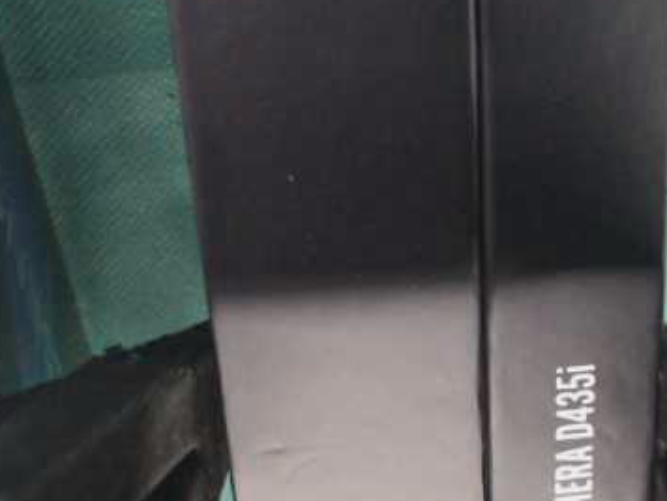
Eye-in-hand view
For this image, determine the depth of the point at (561, 490).
142 millimeters

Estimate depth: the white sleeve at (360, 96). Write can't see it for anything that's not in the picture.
can't see it

I want to know how far the point at (368, 259) is from the camera.
131 millimeters

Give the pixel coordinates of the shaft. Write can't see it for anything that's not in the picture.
can't see it

